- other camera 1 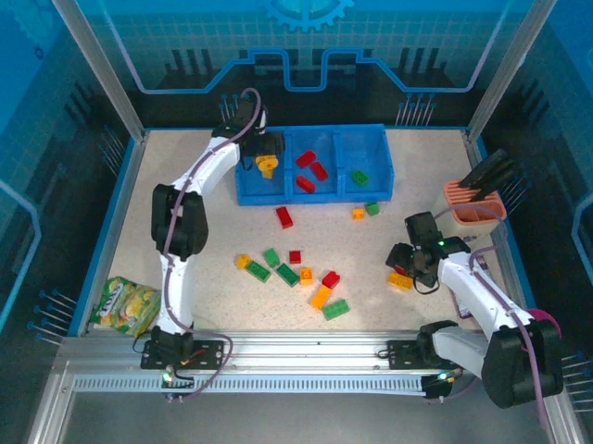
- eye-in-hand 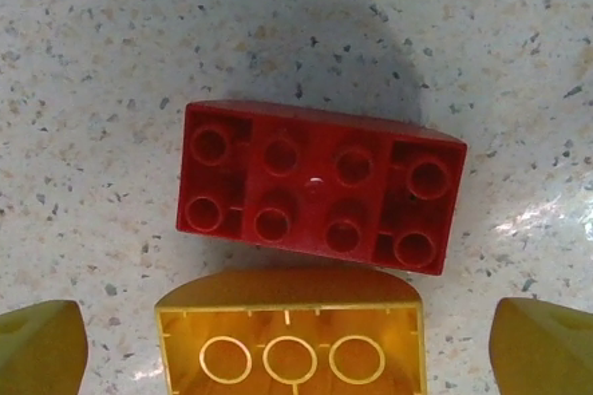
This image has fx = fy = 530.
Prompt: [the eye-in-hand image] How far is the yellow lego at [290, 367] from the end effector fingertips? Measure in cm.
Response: 4.7

